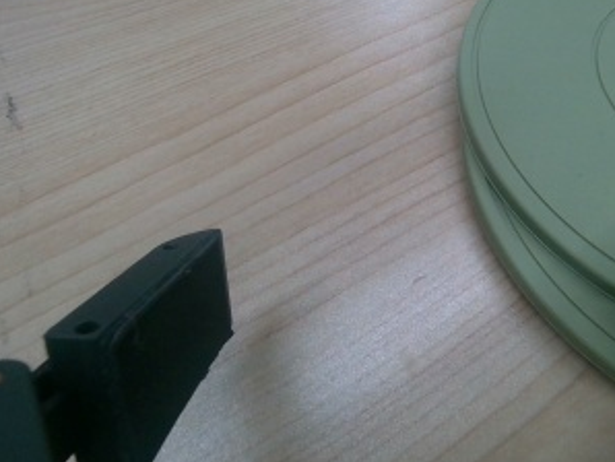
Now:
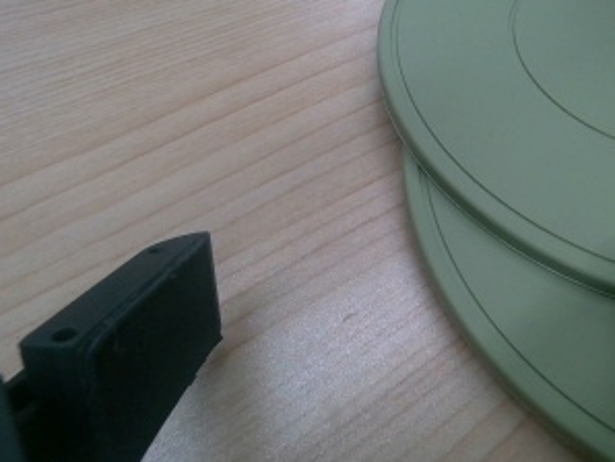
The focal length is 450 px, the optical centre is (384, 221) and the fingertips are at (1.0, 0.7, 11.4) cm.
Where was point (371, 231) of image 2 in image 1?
[435, 204]
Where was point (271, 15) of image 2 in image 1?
[330, 10]
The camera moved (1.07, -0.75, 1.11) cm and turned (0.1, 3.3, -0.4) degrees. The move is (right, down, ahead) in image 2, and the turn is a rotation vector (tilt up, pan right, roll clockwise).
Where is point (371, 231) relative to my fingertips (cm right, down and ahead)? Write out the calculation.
In image 1: (435, 204)
Lens distortion: small
Without the rotation = (435, 204) rotated by (-0.1, -3.3, 0.4) degrees = (409, 205)
Shift in x = 409 - 371 = 38 px
Pixels from centre = 409 - 384 = 25 px
Depth = (focal length * move right - pixels from centre * move ahead) / shift = (450 * 1.07 - 25 * 1.11) / 38 = (481.5 - 27.75) / 38 = 453.75 / 38 = 11.9 cm
Right of the camera = (x - centre x) * depth / focal length = (371 - 384) * 11.9 / 450 = -0.3 cm
Down from the camera = (y - centre y) * depth / focal length = (231 - 221) * 11.9 / 450 = 0.3 cm
Offset = (right, down, depth) - fingertips = (-0.3, 0.3, 11.9) - (1.0, 0.7, 11.4) = (-1.3, -0.4, 0.5) cm
If I closed now, would that point be between the fingertips? maybe
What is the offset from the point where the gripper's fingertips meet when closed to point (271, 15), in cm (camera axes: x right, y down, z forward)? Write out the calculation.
In image 1: (330, 10)
Lens distortion: small
Without the rotation = (330, 10) rotated by (-0.1, -3.3, 0.4) degrees = (305, 9)
Shift in x = 305 - 271 = 34 px
Pixels from centre = 305 - 384 = -79 px
Depth = (focal length * move right - pixels from centre * move ahead) / shift = (450 * 1.07 - (-79) * 1.11) / 34 = (481.5 - (-87.69)) / 34 = 569.19 / 34 = 16.7 cm
Right of the camera = (x - centre x) * depth / focal length = (271 - 384) * 16.7 / 450 = -4.2 cm
Down from the camera = (y - centre y) * depth / focal length = (15 - 221) * 16.7 / 450 = -7.6 cm
Offset = (right, down, depth) - fingertips = (-4.2, -7.6, 16.7) - (1.0, 0.7, 11.4) = (-5.2, -8.3, 5.3) cm
If I closed now, would that point be between the fingertips? no
